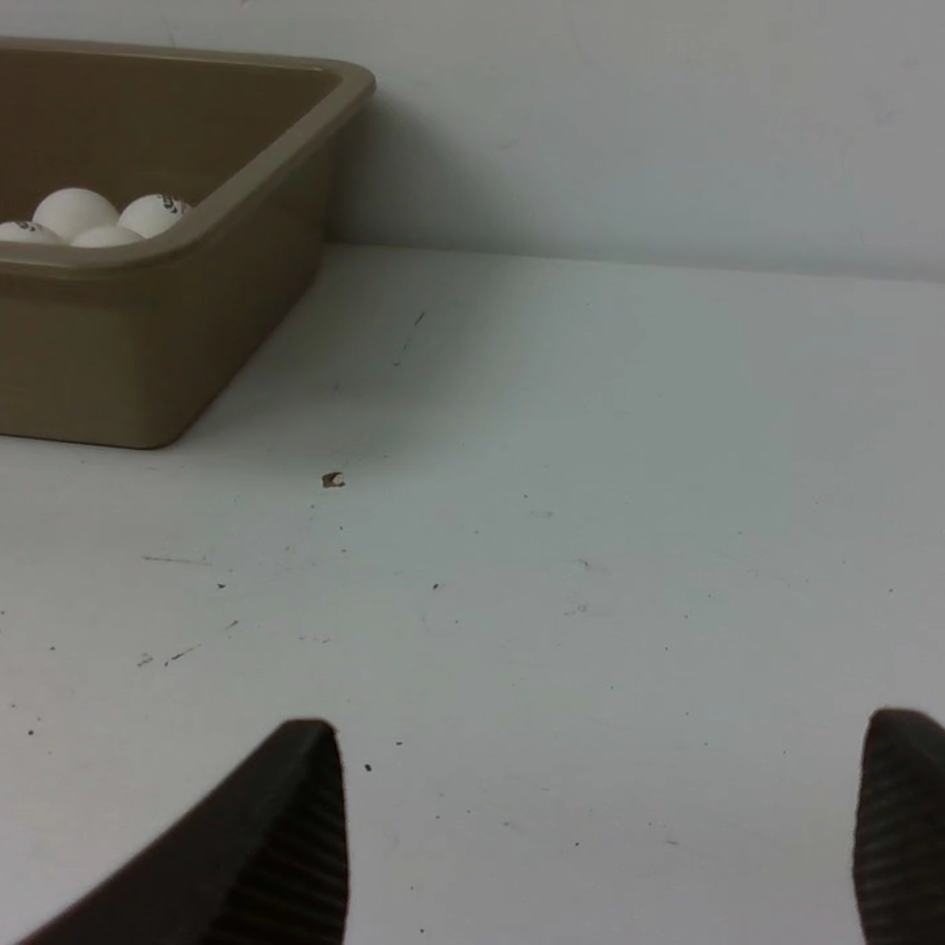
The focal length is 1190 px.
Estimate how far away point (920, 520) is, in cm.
41.3
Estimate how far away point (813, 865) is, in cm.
29.3
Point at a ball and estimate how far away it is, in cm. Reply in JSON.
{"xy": [75, 208], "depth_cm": 53.6}
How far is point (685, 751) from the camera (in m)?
0.324
